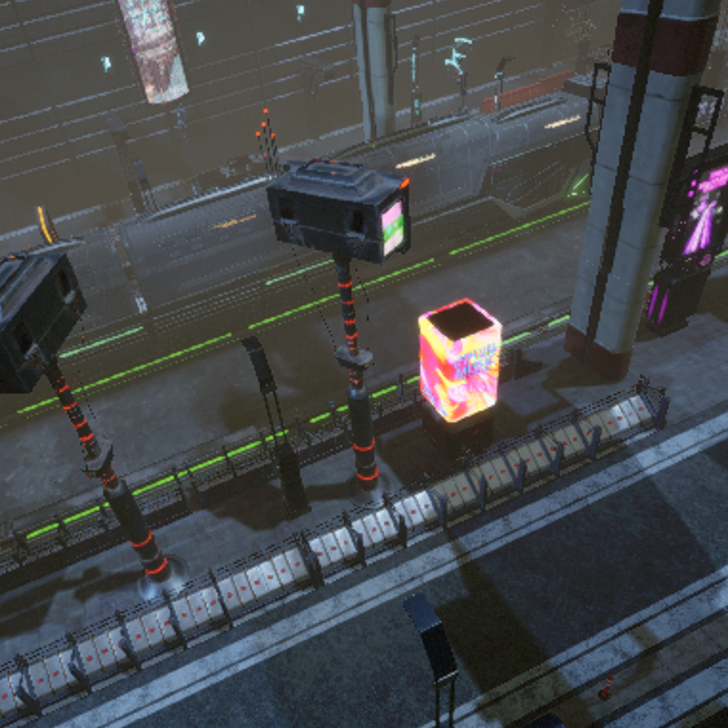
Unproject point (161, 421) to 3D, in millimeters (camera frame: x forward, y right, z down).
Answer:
(22245, -7733, 2179)

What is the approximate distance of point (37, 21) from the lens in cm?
2958

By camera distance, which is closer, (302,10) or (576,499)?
(576,499)

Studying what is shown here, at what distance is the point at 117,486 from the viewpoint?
43.5ft

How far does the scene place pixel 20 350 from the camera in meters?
9.43

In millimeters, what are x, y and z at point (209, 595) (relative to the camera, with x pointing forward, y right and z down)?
(14776, -3923, 5789)

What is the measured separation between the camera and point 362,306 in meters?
26.9

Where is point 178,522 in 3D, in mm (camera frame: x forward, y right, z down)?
(17290, -5504, 4669)

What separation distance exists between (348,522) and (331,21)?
1283 inches

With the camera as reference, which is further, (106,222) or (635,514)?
(106,222)

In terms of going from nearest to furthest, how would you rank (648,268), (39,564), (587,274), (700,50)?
(700,50) < (39,564) < (648,268) < (587,274)

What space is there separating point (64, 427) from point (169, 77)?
22101 mm

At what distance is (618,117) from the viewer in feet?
54.2

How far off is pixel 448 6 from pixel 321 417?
3133 cm

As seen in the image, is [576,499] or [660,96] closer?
[660,96]

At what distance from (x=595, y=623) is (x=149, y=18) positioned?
113ft

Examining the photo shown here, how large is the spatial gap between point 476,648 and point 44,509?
13.6 metres

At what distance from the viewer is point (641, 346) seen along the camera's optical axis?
71.5 ft

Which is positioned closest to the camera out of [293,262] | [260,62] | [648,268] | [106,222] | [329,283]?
[648,268]

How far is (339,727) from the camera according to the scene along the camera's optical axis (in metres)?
13.0

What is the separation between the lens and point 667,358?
2126 centimetres

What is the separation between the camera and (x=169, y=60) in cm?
3374

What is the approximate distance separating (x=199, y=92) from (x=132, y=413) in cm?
2187
